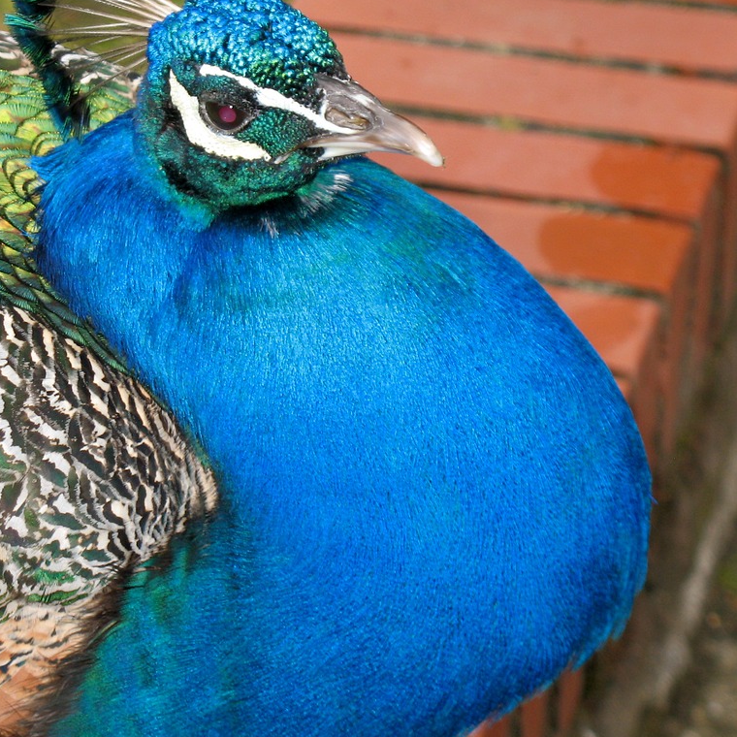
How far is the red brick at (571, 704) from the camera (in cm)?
240.3
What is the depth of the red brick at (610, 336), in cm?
239.6
